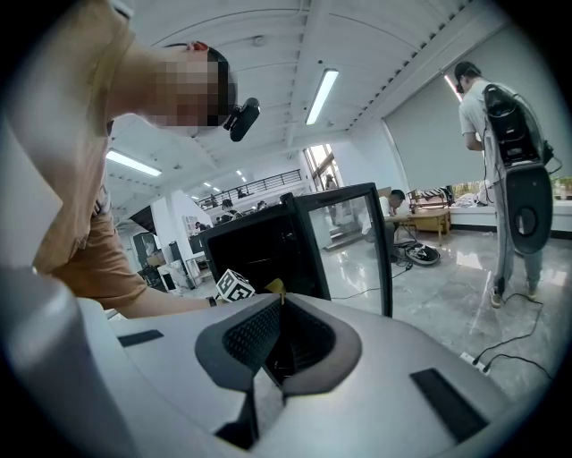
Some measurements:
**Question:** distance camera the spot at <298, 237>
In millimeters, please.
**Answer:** 357 mm

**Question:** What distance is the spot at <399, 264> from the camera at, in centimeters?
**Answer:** 149.7 cm

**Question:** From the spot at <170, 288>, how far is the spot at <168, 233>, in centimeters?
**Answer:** 161.0 cm

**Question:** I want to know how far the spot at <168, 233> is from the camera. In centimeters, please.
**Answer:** 326.8 cm

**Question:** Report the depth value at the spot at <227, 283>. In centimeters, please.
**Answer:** 33.1 cm

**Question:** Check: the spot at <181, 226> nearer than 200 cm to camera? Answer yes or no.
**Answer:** No

